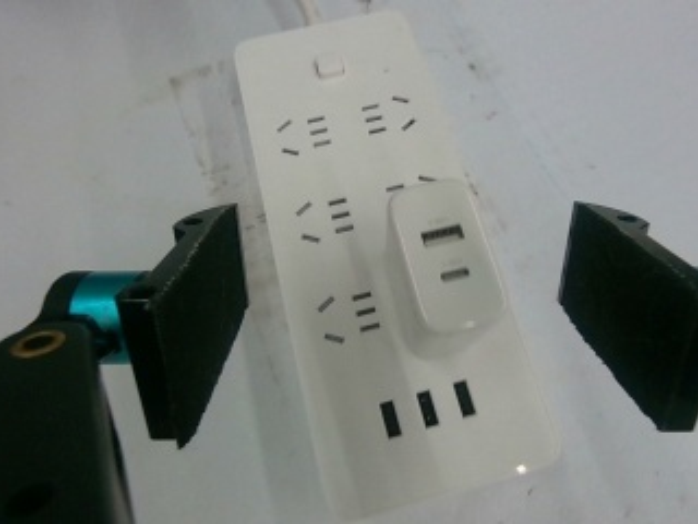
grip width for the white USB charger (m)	0.025
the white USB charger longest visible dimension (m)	0.045
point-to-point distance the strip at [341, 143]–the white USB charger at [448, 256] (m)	0.093
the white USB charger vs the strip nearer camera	white USB charger
